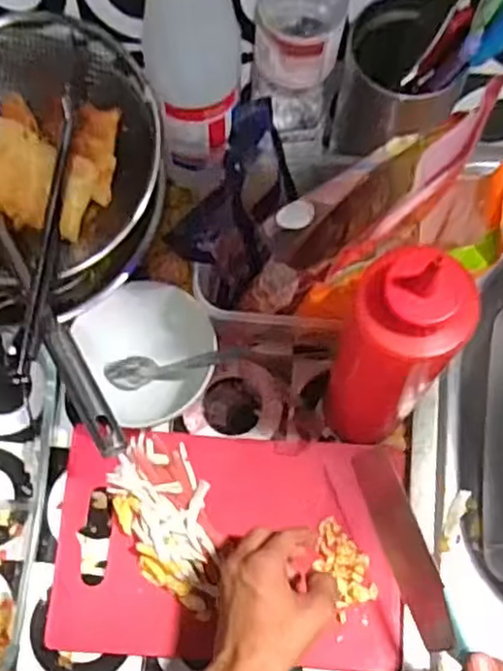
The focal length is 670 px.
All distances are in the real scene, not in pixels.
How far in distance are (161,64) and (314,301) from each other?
204 mm

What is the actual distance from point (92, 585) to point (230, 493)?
13.6cm

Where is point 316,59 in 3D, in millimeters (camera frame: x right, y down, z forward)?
(44, -185, 517)

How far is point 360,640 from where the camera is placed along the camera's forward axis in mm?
490

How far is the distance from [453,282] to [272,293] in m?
0.15

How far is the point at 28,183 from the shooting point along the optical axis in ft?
1.80

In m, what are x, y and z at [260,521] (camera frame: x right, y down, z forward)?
(0.008, 0.159, 0.547)

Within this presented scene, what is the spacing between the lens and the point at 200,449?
55.3cm

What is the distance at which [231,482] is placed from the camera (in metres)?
0.55

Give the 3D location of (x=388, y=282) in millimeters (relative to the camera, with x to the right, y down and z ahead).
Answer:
(74, -25, 374)

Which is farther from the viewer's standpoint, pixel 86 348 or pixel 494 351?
pixel 494 351

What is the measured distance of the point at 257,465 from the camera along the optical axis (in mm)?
554

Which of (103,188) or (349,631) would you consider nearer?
(349,631)

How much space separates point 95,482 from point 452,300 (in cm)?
32.9

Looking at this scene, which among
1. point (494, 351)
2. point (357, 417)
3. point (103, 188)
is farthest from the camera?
point (494, 351)

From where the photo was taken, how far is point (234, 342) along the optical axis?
22.25 inches

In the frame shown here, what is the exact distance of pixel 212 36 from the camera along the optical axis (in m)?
0.53

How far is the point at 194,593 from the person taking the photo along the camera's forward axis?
1.643 feet

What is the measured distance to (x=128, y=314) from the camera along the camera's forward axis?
0.57 m

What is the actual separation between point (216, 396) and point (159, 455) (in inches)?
2.97

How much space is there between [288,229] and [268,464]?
0.19m

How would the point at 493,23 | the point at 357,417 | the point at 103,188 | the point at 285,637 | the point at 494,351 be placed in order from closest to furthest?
the point at 285,637 → the point at 493,23 → the point at 357,417 → the point at 103,188 → the point at 494,351
